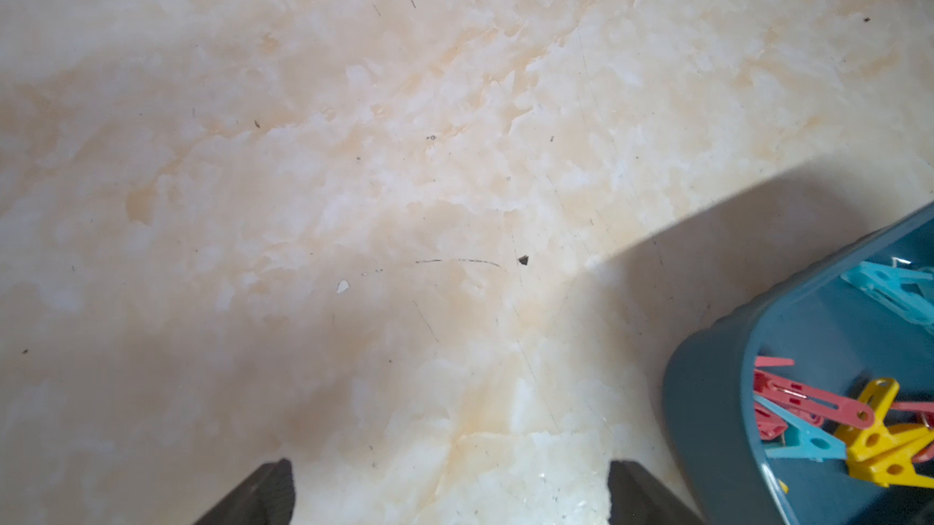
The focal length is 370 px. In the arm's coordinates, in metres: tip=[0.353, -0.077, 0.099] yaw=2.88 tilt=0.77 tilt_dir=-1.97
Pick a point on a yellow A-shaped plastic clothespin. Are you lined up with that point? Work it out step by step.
Yellow A-shaped plastic clothespin: at (868, 442)
Going straight down, the gripper lands at: (419, 440)
Gap right in the picture ≈ 0.244 m
Gap up in the picture ≈ -0.004 m
Picture right, in the arm's axes = (cos(yaw), sin(yaw)) = (cos(2.88), sin(2.88)) = (-0.966, 0.259)
Picture up, in the arm's axes = (-sin(yaw), cos(yaw)) = (-0.259, -0.966)
Move = gap right × picture right + gap up × picture up = 0.244 × (-0.966, 0.259) + (-0.004) × (-0.259, -0.966) = (-0.235, 0.067) m
Target = tip + move = (0.353, -0.077) + (-0.235, 0.067) = (0.118, -0.010) m
Length of the move = √((-0.235)² + 0.067²) = 0.244 m
Lined up (within 0.02 m)? 0.244 ≥ 0.02, so no
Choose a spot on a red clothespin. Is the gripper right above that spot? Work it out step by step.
Red clothespin: at (792, 394)
Going straight down, the gripper lands at: (419, 440)
Gap right in the picture ≈ 0.199 m
Gap up in the picture ≈ 0.020 m
Picture right, in the arm's axes = (cos(yaw), sin(yaw)) = (cos(2.88), sin(2.88)) = (-0.966, 0.259)
Picture up, in the arm's axes = (-sin(yaw), cos(yaw)) = (-0.259, -0.966)
Move = gap right × picture right + gap up × picture up = 0.199 × (-0.966, 0.259) + 0.020 × (-0.259, -0.966) = (-0.197, 0.032) m
Target = tip + move = (0.353, -0.077) + (-0.197, 0.032) = (0.156, -0.045) m
Length of the move = √((-0.197)² + 0.032²) = 0.200 m
Lined up (within 0.02 m)? 0.200 ≥ 0.02, so no
